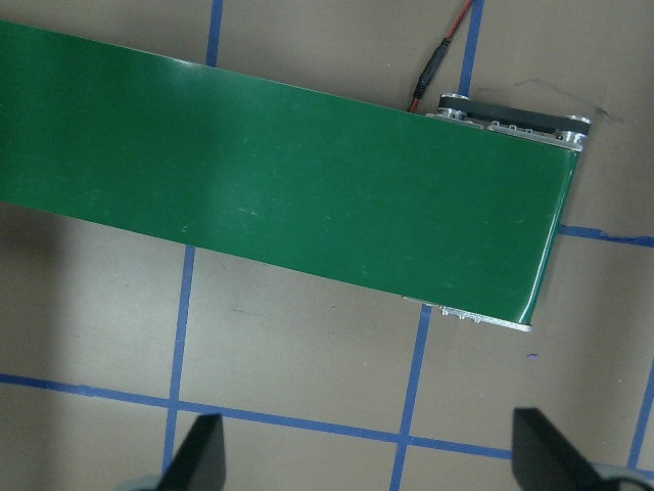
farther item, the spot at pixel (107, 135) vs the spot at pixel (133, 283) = The spot at pixel (133, 283)
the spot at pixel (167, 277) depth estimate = 0.483 m
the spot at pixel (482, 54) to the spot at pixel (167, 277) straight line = 0.379 m
